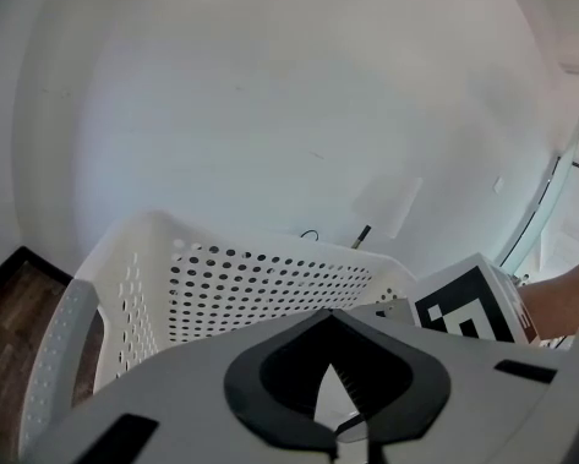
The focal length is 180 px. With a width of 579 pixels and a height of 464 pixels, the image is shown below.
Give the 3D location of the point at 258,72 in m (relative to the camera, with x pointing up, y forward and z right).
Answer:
(0.416, 0.397, -0.101)

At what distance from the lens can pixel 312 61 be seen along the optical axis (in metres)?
0.386

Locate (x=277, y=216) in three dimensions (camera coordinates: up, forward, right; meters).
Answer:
(0.052, 0.618, -0.041)

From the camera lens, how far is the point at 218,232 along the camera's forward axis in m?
0.167

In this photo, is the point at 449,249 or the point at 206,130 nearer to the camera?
the point at 206,130

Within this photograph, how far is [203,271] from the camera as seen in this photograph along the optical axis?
18.3 cm

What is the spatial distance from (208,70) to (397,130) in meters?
0.599

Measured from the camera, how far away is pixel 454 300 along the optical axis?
7.6cm

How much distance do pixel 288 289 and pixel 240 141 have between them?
17.35 inches

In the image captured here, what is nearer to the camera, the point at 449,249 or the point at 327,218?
the point at 327,218

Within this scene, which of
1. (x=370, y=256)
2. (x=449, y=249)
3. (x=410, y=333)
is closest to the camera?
(x=410, y=333)

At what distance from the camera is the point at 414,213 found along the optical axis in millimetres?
662

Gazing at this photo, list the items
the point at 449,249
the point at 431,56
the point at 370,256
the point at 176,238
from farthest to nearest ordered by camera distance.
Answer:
the point at 449,249 > the point at 431,56 > the point at 370,256 > the point at 176,238

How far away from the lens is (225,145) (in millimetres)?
493

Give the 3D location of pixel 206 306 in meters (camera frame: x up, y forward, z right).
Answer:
(-0.087, 0.208, -0.098)

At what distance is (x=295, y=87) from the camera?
0.423 meters

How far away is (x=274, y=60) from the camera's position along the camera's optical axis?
38.1cm

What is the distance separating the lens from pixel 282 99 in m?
0.440

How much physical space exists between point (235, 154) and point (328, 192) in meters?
0.311

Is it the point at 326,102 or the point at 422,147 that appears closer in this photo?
the point at 326,102

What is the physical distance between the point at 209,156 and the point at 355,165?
1.473 ft

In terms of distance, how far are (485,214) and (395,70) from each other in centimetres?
97.8

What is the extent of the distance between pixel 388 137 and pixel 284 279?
1.870ft
